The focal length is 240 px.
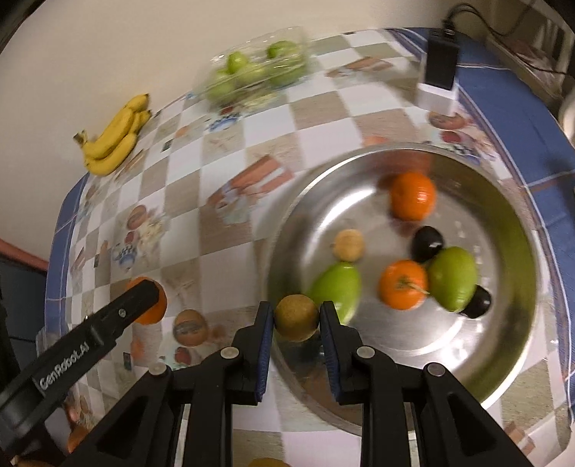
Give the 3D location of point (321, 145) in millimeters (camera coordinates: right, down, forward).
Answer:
(36, -97, 244)

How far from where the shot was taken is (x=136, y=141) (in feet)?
1.337

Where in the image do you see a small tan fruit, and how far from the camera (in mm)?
[348, 245], 177 mm

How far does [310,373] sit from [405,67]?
0.398 metres

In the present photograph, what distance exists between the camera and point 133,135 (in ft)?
1.277

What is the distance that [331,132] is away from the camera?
246 millimetres

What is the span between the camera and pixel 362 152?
0.188m

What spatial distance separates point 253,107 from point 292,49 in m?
0.122

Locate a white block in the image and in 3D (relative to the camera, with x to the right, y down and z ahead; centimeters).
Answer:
(437,100), at (16.9, -15.7, 20.0)

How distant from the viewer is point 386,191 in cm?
20.0

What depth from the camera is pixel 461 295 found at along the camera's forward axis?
12.0cm

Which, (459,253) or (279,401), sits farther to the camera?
(279,401)

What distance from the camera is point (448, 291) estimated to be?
12.5 cm

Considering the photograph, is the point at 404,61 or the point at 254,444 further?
the point at 404,61

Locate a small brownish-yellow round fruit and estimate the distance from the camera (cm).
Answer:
(296, 316), 11.8 cm

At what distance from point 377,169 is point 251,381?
0.190 m

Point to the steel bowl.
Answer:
(499, 353)

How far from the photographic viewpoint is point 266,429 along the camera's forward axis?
0.524 ft

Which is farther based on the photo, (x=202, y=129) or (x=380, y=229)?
(x=202, y=129)

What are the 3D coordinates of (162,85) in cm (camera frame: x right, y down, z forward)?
(-27.1, -32.5, 38.5)

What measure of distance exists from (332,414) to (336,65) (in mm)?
421
